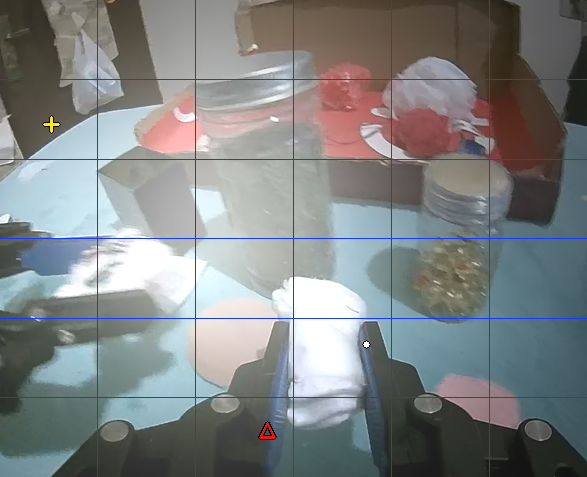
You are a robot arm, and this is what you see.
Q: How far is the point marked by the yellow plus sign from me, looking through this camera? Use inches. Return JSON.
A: {"value_in": 43.9}
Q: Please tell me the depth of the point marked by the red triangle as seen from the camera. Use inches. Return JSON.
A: {"value_in": 2.8}
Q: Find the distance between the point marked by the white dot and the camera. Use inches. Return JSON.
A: {"value_in": 3.9}
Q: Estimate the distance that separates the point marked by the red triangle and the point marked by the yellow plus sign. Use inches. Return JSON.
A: {"value_in": 57.9}
